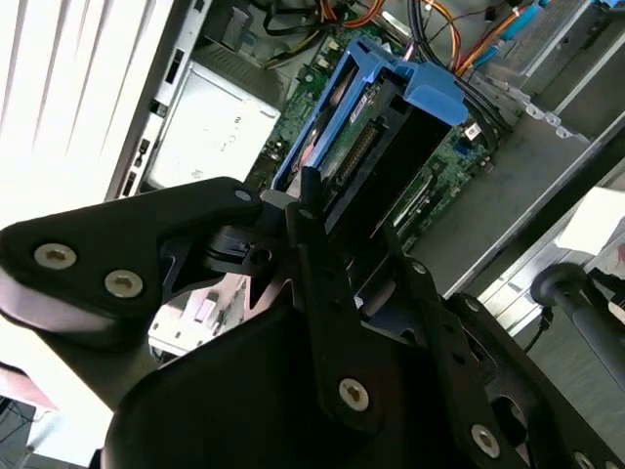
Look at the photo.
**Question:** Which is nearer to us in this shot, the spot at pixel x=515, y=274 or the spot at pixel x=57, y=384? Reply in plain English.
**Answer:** The spot at pixel x=57, y=384 sits closer.

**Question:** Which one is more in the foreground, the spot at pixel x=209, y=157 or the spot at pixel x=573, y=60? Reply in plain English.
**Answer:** That would be the spot at pixel x=209, y=157.

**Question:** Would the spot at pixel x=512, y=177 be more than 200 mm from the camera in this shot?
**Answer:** Yes

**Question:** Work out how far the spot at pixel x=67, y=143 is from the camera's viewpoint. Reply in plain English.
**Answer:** Roughly 492 mm.

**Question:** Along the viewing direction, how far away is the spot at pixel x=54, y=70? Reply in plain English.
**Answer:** About 447 mm from the camera.

